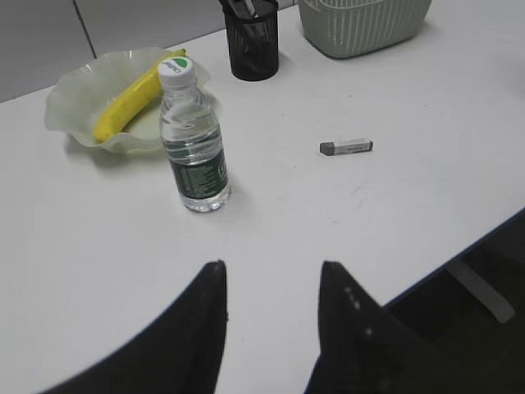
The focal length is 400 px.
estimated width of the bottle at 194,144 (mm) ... 55
